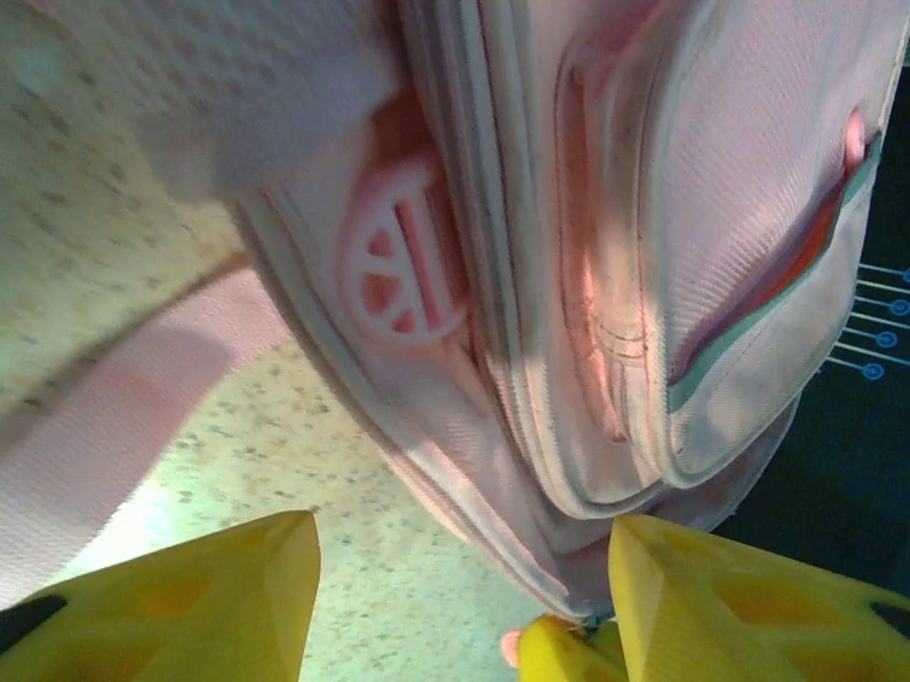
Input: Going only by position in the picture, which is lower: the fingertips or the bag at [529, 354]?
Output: The fingertips
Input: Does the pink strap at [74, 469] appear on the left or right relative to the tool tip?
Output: Left
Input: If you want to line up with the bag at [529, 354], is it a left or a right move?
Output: Right
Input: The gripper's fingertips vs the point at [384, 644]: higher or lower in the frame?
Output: Higher
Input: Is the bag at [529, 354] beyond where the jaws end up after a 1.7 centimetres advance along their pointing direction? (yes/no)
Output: Yes
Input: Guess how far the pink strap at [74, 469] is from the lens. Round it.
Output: 13 centimetres
